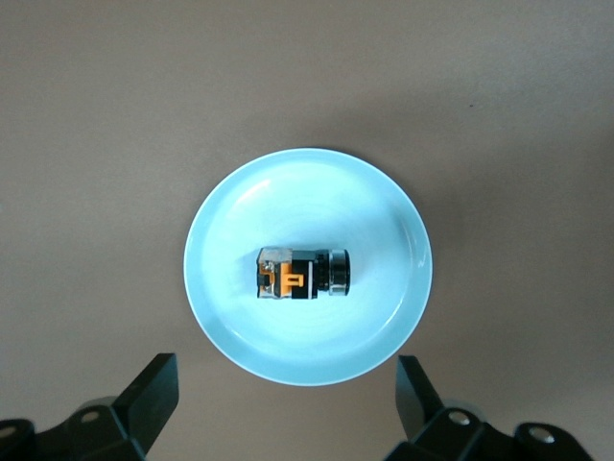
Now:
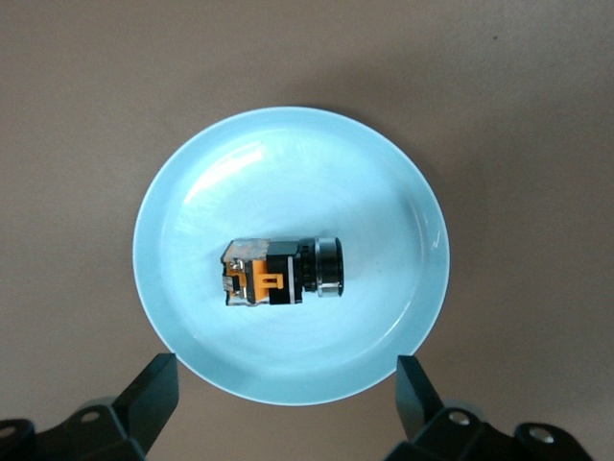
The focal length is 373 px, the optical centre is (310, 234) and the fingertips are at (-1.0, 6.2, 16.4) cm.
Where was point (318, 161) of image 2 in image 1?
[332, 189]
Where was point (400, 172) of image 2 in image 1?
[396, 201]
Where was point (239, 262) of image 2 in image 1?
[270, 264]
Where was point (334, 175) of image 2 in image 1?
[344, 200]
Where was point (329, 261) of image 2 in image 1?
[339, 267]
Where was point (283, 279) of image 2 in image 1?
[304, 279]
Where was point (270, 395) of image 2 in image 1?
[286, 376]
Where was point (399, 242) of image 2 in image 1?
[393, 255]
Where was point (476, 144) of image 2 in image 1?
[455, 183]
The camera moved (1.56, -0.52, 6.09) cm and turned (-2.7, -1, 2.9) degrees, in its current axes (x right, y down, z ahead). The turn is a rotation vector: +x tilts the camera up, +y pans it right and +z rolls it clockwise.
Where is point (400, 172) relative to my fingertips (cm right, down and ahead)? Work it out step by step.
In image 1: (396, 201)
Lens distortion: small
Corrected for the turn = (396, 201) rotated by (2.7, 1, -2.9) degrees = (401, 179)
Parallax in y = 179 - 172 = 7 px, too small to triangulate
Depth: about 20.7 cm
Right of the camera = (x - centre x) * depth / focal length = (400 - 310) * 20.7 / 373 = 5.0 cm
Down from the camera = (y - centre y) * depth / focal length = (172 - 234) * 20.7 / 373 = -3.4 cm
Offset = (right, down, depth) - fingertips = (5.0, -3.4, 20.7) - (-1.0, 6.2, 16.4) = (6.0, -9.6, 4.3) cm
Would closing now pinch that exact spot? no
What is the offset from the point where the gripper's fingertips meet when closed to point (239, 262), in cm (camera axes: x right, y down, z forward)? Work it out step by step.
In image 1: (270, 264)
Lens distortion: small
Corrected for the turn = (270, 264) rotated by (2.7, 1, -2.9) degrees = (278, 248)
Parallax in x = 278 - 239 = 39 px
Pixels from centre = 278 - 310 = -32 px
Depth = (focal length * move right - pixels from centre * move ahead) / parallax = (373 * 1.56 - (-32) * 6.09) / 39 = (581.88 - (-194.88)) / 39 = 776.76 / 39 = 19.9 cm
Right of the camera = (x - centre x) * depth / focal length = (239 - 310) * 19.9 / 373 = -3.8 cm
Down from the camera = (y - centre y) * depth / focal length = (262 - 234) * 19.9 / 373 = 1.5 cm
Offset = (right, down, depth) - fingertips = (-3.8, 1.5, 19.9) - (-1.0, 6.2, 16.4) = (-2.8, -4.7, 3.5) cm
Would closing now pinch that exact spot? no
